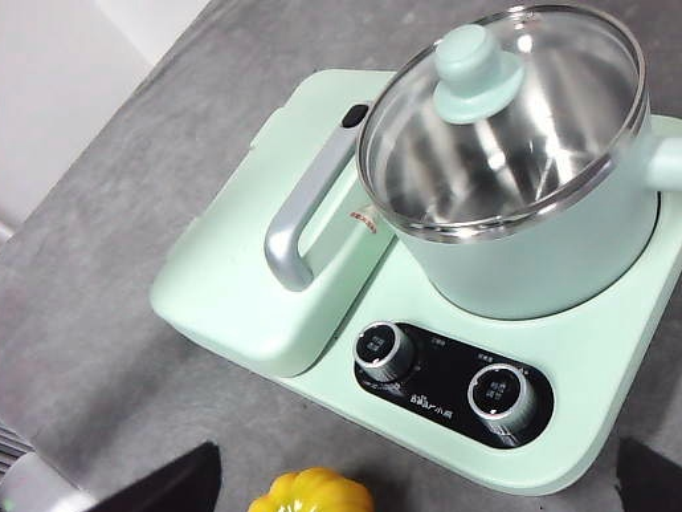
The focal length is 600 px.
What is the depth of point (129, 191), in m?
0.732
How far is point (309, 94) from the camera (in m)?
0.504
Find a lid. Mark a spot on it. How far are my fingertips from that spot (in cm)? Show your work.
Where the fingertips would meet: pixel (423, 460), depth ≈ 12.3 cm
Lid: pixel (509, 118), depth ≈ 30.1 cm
Ahead = object depth - fingertip depth = 30.1 - 12.3 = 17.8 cm
Right of the fingertips ≈ 4.5 cm
Down from the fingertips ≈ -12.9 cm
Straight-line distance = √(ahead² + right² + down²) = √(17.8² + 4.5² + (-12.9)²) = 22.4 cm
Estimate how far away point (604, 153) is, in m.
0.272
